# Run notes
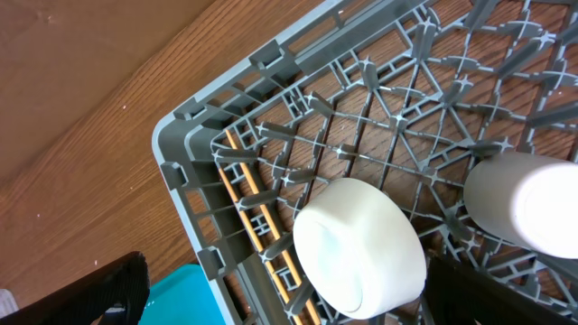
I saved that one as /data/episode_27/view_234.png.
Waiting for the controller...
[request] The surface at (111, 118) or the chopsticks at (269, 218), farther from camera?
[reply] The surface at (111, 118)
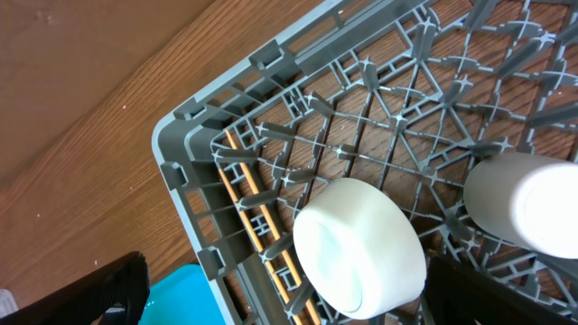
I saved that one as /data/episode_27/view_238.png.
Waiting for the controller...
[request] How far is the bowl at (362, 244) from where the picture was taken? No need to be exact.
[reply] ~0.20 metres
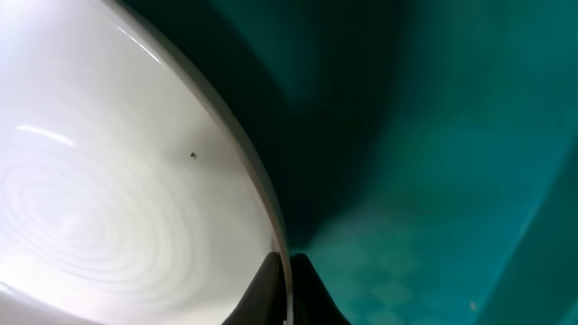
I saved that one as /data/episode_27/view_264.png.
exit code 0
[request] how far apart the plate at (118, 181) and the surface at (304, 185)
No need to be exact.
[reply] ~0.06 metres
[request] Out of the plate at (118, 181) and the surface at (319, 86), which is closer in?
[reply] The surface at (319, 86)
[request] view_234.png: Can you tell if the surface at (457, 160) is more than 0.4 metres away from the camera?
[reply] No
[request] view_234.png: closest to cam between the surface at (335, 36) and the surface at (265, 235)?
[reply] The surface at (335, 36)
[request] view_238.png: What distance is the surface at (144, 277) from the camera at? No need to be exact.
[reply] ~0.09 metres
